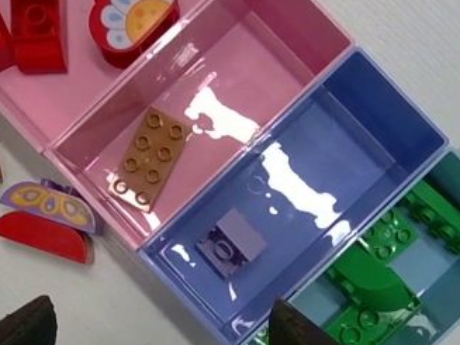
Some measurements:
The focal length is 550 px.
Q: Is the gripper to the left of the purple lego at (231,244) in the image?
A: yes
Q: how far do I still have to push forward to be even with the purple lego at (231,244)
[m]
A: Something like 0.139 metres.
